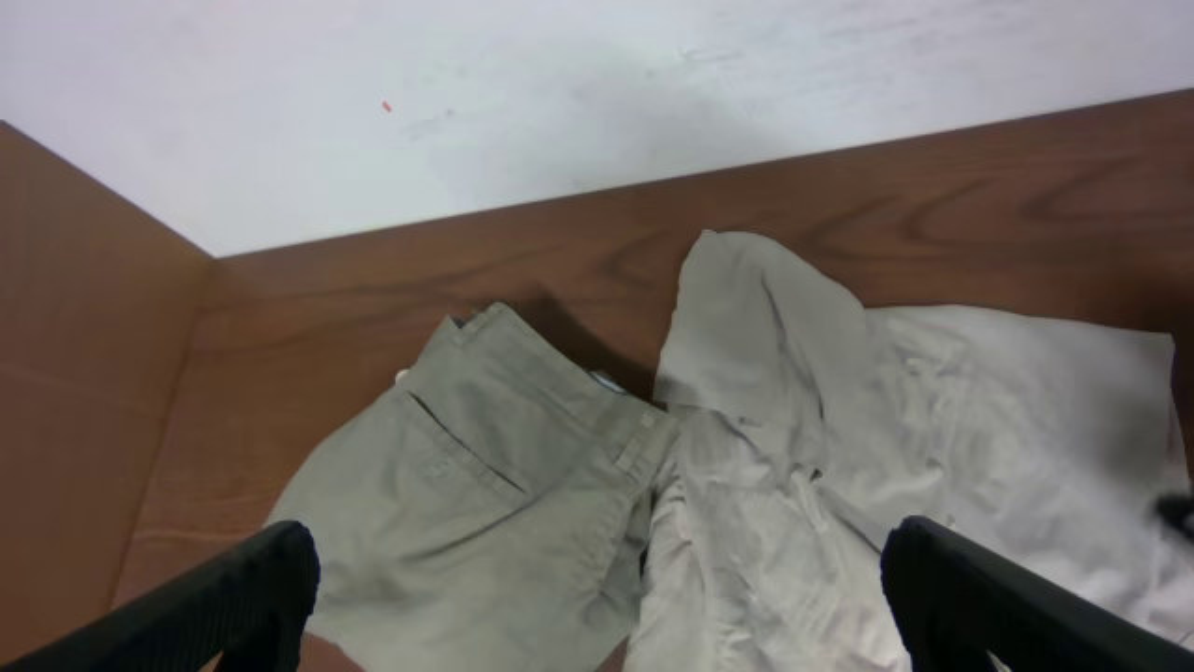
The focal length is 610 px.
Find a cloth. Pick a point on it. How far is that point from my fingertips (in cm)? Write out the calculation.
Where the fingertips would meet: pixel (594, 550), depth ≈ 9.5 cm
Cloth: pixel (471, 501), depth ≈ 42.5 cm
Forward = object depth − fingertip depth = 42.5 − 9.5 = 33.0 cm
Right of the fingertips ≈ -9.0 cm
Down from the fingertips ≈ 8.2 cm
Total distance = √(forward² + right² + down²) = √(33.0² + (-9.0)² + 8.2²) = 35.2 cm
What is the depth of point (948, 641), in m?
0.082
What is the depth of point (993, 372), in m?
0.495
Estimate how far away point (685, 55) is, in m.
0.517
